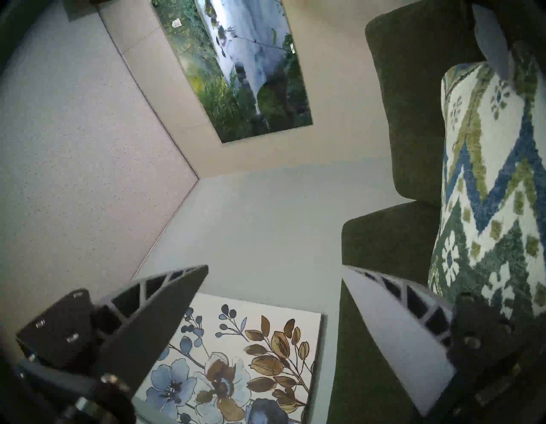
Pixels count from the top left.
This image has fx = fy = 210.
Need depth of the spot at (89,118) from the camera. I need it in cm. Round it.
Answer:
120 cm
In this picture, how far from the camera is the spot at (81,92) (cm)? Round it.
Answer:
112 cm
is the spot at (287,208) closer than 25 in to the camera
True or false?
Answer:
false
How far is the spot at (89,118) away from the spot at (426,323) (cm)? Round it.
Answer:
189 cm
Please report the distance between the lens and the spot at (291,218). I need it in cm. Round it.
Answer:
137 cm
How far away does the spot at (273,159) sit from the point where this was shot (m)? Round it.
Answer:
1.80 m
